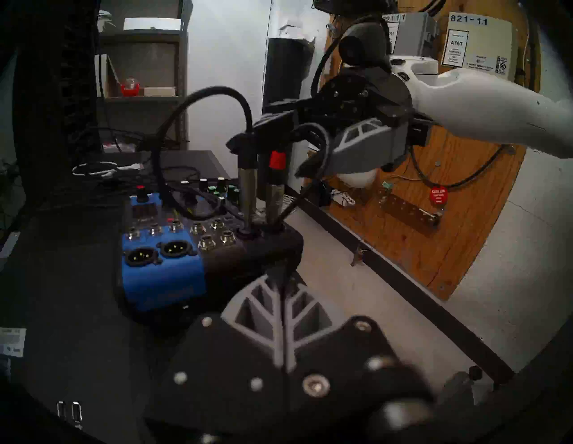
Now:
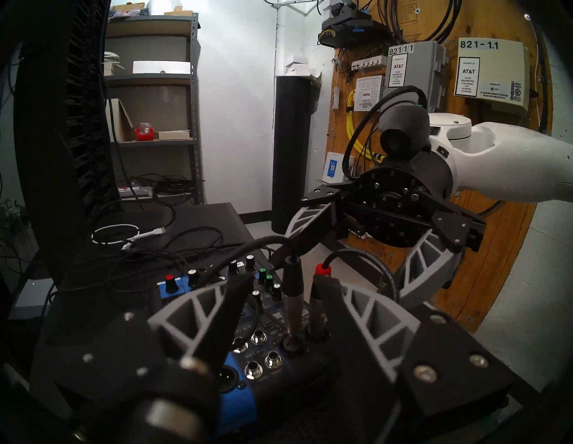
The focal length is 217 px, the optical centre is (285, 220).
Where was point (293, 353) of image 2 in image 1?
[248, 235]
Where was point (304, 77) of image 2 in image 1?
[297, 40]
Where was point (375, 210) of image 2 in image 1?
[333, 117]
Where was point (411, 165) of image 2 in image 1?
[367, 73]
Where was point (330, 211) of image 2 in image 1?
[292, 116]
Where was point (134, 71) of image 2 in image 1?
[125, 27]
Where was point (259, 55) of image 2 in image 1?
[253, 16]
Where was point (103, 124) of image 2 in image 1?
[91, 72]
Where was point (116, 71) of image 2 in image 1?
[107, 28]
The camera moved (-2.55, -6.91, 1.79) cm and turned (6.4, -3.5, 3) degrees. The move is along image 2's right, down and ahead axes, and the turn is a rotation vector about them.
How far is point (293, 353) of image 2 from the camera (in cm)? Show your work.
Same point in image 1: (248, 235)
Lens distortion: too large to triangulate
Estimated depth ≈ 16.0 cm
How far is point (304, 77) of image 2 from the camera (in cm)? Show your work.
Same point in image 1: (297, 40)
Lens distortion: too large to triangulate
Estimated depth ≈ 146.2 cm
